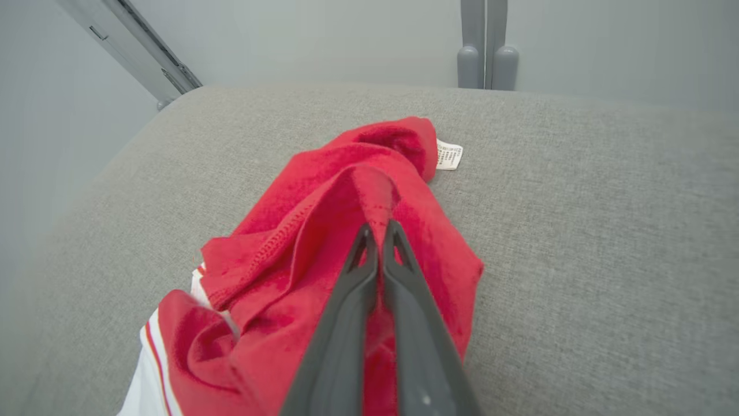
the small white label near (x=448, y=155) camera range - 222 millimetres
point (x=485, y=149) depth value - 219 millimetres
d(point (x=196, y=70), the small white label near (x=448, y=155)) - 1106 millimetres
